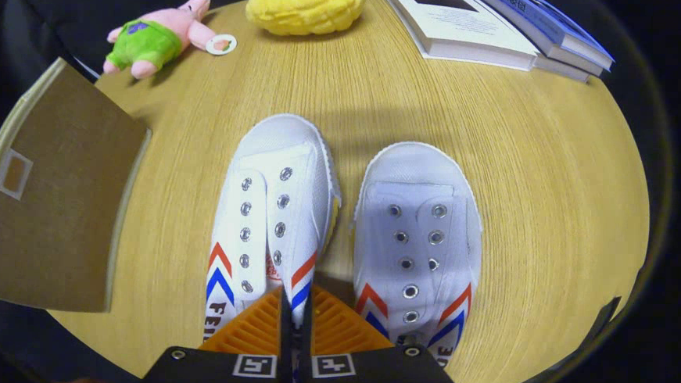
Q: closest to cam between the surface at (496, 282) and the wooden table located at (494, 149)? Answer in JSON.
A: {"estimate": "surface at (496, 282)"}
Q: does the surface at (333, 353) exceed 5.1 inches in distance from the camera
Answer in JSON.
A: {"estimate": false}
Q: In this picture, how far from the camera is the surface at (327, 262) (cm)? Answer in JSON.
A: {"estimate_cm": 18.0}
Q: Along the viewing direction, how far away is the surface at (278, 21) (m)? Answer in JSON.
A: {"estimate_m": 0.228}
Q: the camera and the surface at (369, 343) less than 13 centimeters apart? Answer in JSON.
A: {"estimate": true}
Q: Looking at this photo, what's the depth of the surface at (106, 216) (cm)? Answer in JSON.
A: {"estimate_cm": 18.6}
